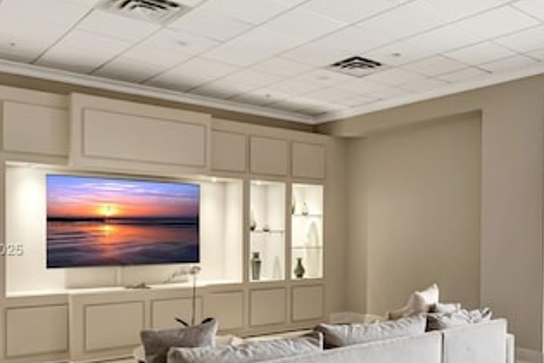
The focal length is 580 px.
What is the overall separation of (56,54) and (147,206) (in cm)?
199

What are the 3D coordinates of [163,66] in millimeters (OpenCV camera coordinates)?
(-1155, -1232, 6835)

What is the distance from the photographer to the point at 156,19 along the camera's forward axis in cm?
537

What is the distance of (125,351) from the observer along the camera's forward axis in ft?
22.6

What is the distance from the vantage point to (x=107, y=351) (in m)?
6.75

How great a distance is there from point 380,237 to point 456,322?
4017mm

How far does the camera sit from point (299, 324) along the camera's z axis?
8415 millimetres

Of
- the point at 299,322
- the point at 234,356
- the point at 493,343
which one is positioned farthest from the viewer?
the point at 299,322

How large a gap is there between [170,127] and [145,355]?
418 centimetres

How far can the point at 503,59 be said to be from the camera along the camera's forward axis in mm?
5943

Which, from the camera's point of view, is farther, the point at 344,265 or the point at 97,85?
the point at 344,265

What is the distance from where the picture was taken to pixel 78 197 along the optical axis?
278 inches

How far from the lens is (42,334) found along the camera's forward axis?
6465 millimetres

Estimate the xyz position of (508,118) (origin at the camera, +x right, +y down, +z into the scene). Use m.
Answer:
(2.66, -0.71, 6.35)

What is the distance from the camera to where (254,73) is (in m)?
6.92

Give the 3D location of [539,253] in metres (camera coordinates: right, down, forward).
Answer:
(2.84, 0.75, 5.80)

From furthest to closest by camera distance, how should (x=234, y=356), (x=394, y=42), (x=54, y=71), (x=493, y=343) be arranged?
(x=54, y=71), (x=394, y=42), (x=493, y=343), (x=234, y=356)

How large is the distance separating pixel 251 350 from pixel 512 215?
158 inches

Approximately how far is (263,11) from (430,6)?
137cm

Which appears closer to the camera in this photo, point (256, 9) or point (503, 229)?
point (256, 9)

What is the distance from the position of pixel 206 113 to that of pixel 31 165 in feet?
7.68

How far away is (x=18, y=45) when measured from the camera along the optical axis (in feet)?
20.7
